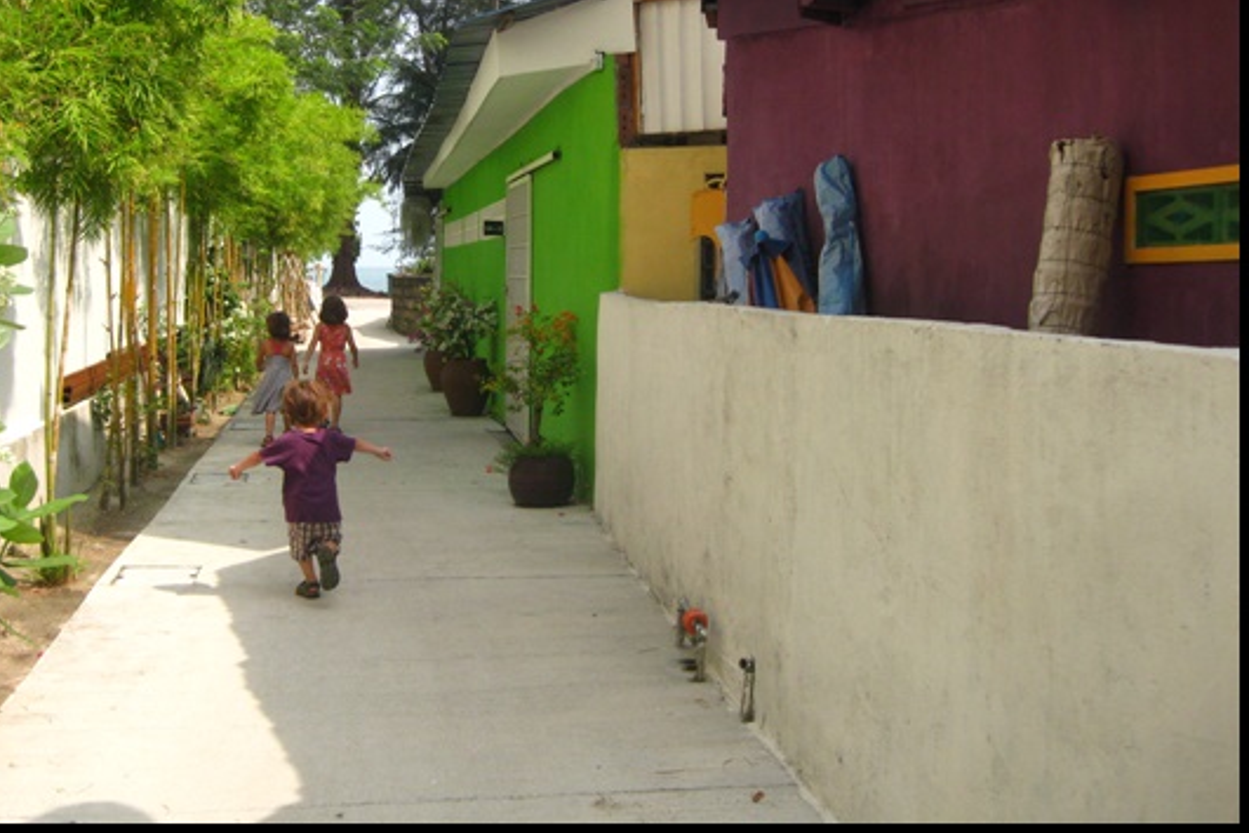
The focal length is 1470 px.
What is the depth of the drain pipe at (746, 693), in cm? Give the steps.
Endpoints: (747, 656), (747, 723)
Actual size: about 25.4 cm
Size in the image = 723 - 656 = 67 px
Distance = focal length * actual size / size in the image = 1470 * 25.4 / 67 = 557.3 cm
